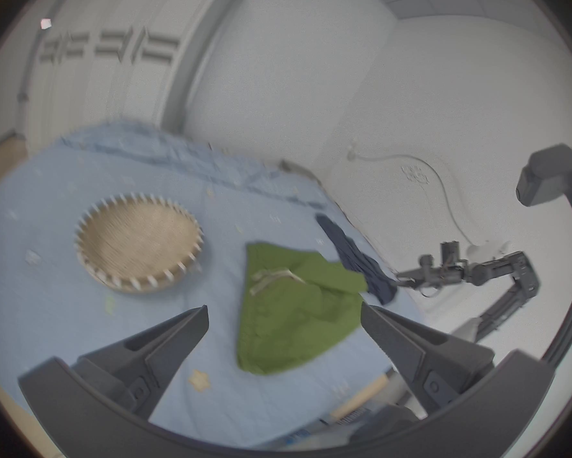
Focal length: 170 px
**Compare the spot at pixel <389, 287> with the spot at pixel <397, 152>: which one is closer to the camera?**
The spot at pixel <389, 287>.

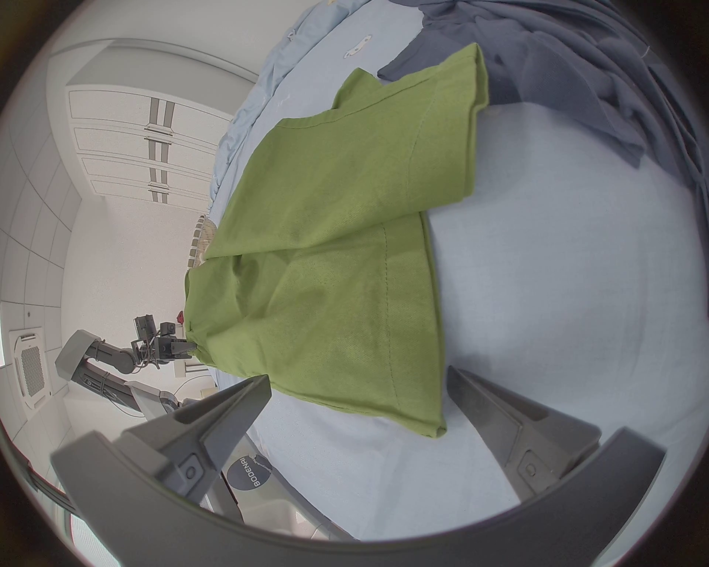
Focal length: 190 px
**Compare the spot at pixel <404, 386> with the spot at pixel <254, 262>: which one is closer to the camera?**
The spot at pixel <404, 386>.

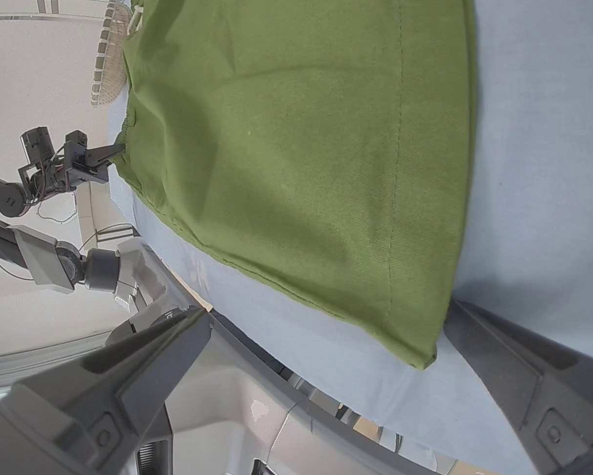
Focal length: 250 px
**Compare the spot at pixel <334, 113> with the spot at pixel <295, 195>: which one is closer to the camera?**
The spot at pixel <334, 113>.

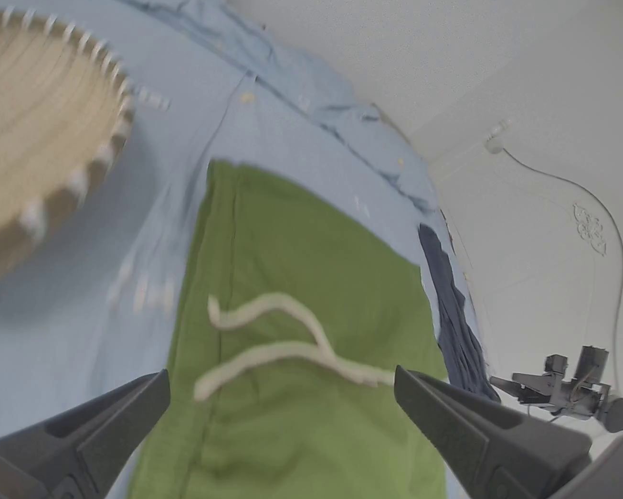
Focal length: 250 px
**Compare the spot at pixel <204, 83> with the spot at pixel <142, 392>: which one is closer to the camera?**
The spot at pixel <142, 392>.

